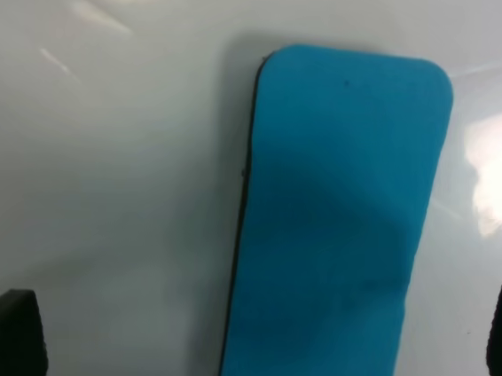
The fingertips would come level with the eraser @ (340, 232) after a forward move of 2.7 cm.
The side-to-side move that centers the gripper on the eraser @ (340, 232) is 1.9 cm right.
